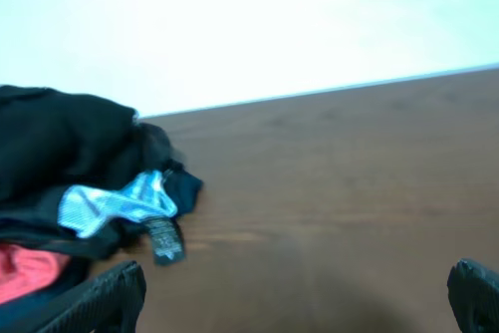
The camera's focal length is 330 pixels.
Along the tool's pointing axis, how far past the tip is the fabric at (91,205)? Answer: 17.7 cm.
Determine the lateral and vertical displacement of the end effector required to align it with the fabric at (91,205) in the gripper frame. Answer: It's 19.1 cm left and 9.4 cm down.
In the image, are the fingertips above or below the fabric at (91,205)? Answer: The fingertips appear below the fabric at (91,205) in the image.
